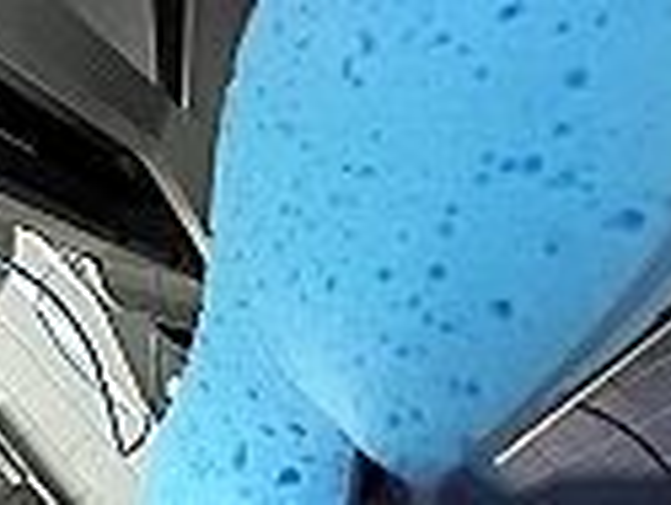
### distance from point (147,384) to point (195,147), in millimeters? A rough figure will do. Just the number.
354

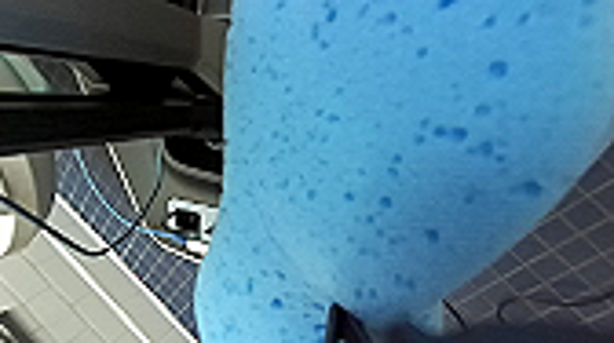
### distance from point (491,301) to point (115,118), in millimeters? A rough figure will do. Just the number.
710

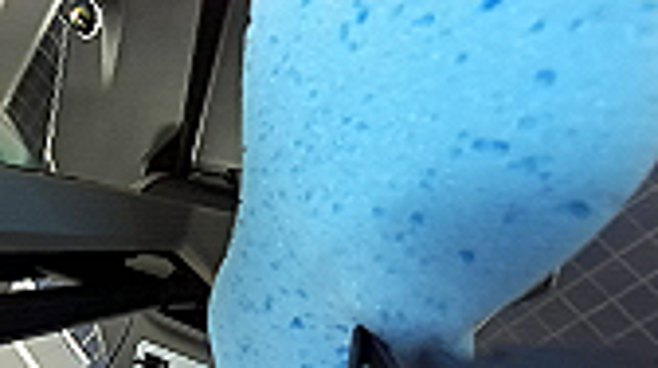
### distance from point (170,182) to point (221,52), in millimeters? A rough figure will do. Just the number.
178

